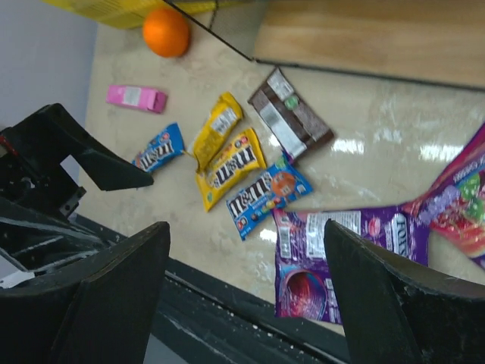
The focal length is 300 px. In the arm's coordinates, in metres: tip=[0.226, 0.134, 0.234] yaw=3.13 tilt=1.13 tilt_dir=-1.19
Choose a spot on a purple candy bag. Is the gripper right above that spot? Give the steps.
Purple candy bag: pixel (305, 295)
Going straight down, the gripper lands at: (369, 222)
Offset right in the image ≈ -0.077 m
Offset up in the image ≈ -0.084 m
Image right, in the arm's axes = (cos(yaw), sin(yaw)) = (cos(3.13), sin(3.13)) = (-1.000, 0.012)
Image up, in the arm's axes = (-sin(yaw), cos(yaw)) = (-0.012, -1.000)
Move = offset right × image right + offset up × image up = -0.077 × (-1.000, 0.012) + (-0.084) × (-0.012, -1.000) = (0.078, 0.083) m
New position = tip + move = (0.226, 0.134) + (0.078, 0.083) = (0.304, 0.217) m
Distance to move = √(0.078² + 0.083²) = 0.114 m
Lined up (within 0.02 m)? 0.114 ≥ 0.02, so no
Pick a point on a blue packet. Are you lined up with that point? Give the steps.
Blue packet: pixel (280, 185)
Going straight down, the gripper lands at: (369, 222)
Offset right in the image ≈ -0.106 m
Offset up in the image ≈ 0.046 m
Image right, in the arm's axes = (cos(yaw), sin(yaw)) = (cos(3.13), sin(3.13)) = (-1.000, 0.012)
Image up, in the arm's axes = (-sin(yaw), cos(yaw)) = (-0.012, -1.000)
Move = offset right × image right + offset up × image up = -0.106 × (-1.000, 0.012) + 0.046 × (-0.012, -1.000) = (0.105, -0.047) m
New position = tip + move = (0.226, 0.134) + (0.105, -0.047) = (0.331, 0.087) m
Distance to move = √(0.105² + (-0.047)²) = 0.115 m
Lined up (within 0.02 m)? 0.115 ≥ 0.02, so no
